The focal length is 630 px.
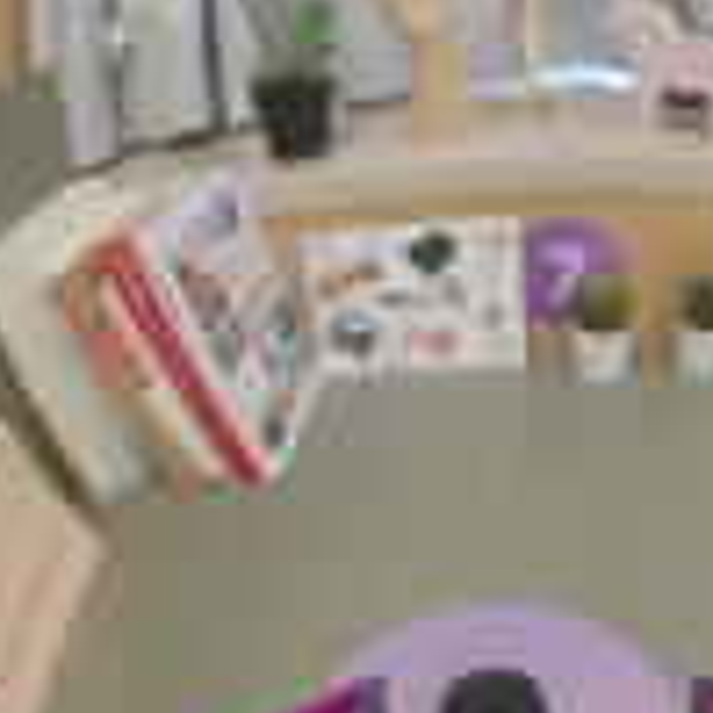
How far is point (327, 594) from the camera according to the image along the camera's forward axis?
0.441 meters

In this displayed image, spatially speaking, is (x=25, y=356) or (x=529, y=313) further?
(x=529, y=313)

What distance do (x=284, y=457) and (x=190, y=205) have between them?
0.236 meters

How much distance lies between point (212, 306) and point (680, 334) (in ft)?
1.420

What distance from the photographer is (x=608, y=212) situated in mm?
546

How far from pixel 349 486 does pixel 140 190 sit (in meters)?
0.362

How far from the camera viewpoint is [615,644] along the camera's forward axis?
0.344m

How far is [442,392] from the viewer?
61.4 cm

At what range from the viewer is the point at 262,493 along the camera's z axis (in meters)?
0.546

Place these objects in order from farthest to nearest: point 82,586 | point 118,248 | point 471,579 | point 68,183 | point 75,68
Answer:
point 75,68 > point 68,183 > point 82,586 > point 118,248 > point 471,579

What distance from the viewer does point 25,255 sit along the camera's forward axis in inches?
19.84

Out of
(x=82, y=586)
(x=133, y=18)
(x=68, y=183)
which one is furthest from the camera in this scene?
(x=68, y=183)

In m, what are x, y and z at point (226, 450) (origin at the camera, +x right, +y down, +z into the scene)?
(-0.117, 0.078, 0.546)

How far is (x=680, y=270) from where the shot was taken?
556mm

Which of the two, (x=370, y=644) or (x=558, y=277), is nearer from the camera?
(x=370, y=644)

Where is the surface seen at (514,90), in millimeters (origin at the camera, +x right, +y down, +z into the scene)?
(195, -373, 798)

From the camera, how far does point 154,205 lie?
0.511m

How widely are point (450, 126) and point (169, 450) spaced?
399 mm

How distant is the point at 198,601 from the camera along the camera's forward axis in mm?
459

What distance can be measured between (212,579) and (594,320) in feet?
1.349

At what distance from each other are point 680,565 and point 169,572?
405mm

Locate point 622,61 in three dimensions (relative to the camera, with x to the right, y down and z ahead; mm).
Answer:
(377, -477, 845)
